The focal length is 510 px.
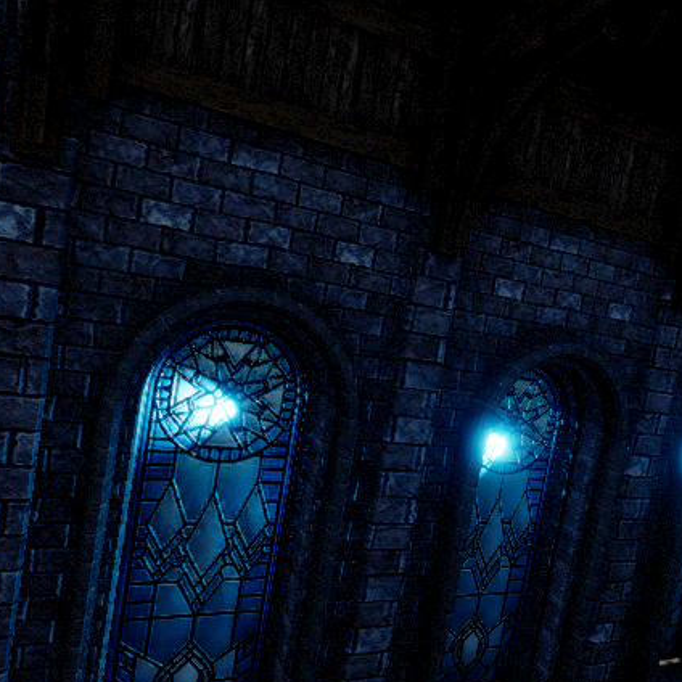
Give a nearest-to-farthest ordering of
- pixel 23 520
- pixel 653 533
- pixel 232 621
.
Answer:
1. pixel 23 520
2. pixel 232 621
3. pixel 653 533

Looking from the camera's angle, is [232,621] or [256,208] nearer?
[256,208]

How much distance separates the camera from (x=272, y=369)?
14.7 ft

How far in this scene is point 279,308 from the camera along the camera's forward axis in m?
3.76

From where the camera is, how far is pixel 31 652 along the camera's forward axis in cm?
376

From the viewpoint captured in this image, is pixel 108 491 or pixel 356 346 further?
pixel 356 346

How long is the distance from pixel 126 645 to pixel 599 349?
5.14 metres

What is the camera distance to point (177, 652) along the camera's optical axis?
452 cm

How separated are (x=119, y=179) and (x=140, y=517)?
2.63 metres

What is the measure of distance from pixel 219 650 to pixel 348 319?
318 centimetres

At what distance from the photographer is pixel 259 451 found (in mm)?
4537

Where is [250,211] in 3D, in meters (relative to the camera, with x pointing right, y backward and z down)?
(-0.67, -3.88, -0.97)

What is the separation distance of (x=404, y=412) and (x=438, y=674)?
247 cm

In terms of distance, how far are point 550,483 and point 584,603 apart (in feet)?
4.06

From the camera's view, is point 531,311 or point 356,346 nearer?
point 356,346

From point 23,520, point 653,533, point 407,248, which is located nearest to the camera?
point 23,520

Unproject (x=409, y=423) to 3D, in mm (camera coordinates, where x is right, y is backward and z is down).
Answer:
(606, -4474, 723)

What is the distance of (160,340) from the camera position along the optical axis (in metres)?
3.55

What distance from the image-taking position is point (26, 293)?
135 inches

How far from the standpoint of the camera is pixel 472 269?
4.57m

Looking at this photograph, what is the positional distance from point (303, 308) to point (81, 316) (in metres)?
1.51

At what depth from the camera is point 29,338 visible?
346 cm

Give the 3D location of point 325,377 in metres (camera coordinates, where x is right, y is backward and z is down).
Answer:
(-0.11, -4.17, 0.29)
